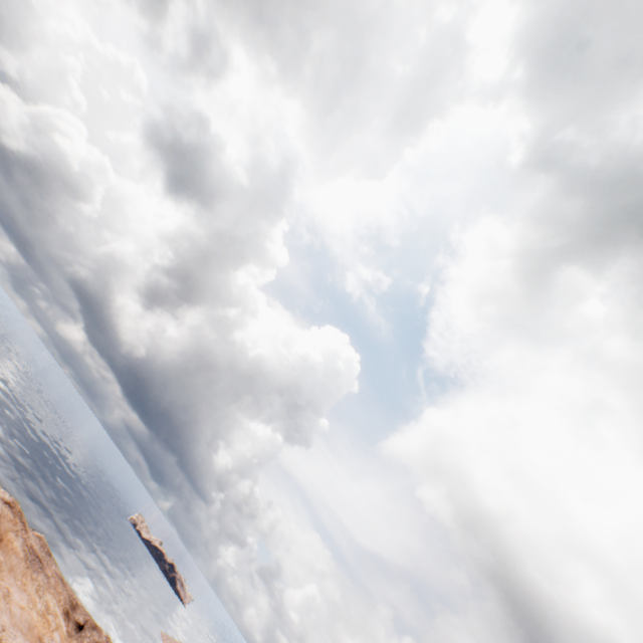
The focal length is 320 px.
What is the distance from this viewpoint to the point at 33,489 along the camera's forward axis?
232 feet

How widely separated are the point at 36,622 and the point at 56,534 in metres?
59.2

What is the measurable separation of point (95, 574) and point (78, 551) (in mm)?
6813

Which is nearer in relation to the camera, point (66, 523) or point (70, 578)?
point (70, 578)

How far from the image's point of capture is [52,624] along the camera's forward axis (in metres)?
26.5

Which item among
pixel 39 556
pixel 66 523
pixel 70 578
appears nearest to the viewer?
pixel 39 556

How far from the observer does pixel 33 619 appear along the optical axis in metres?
24.0

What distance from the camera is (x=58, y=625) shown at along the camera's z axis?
89.5 feet

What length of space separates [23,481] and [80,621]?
50.1m

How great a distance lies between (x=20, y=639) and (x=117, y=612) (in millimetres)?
70608

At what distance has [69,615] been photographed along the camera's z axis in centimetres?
3291

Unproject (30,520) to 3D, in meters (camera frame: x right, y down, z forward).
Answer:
(-54.96, 37.68, 60.75)

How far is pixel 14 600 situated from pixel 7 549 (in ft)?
12.2

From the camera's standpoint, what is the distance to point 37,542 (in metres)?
32.0

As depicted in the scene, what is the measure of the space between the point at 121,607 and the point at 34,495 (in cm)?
3348

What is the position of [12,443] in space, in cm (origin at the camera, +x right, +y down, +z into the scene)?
(-7285, 2879, 7581)

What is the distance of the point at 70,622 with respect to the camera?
108 ft

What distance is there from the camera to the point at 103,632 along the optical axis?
123 feet

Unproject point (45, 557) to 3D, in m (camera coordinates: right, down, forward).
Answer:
(-27.69, 23.66, 32.28)

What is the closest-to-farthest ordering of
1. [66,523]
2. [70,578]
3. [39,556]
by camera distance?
[39,556] < [70,578] < [66,523]

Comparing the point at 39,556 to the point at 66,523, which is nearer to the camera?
the point at 39,556

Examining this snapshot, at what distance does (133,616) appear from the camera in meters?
78.7
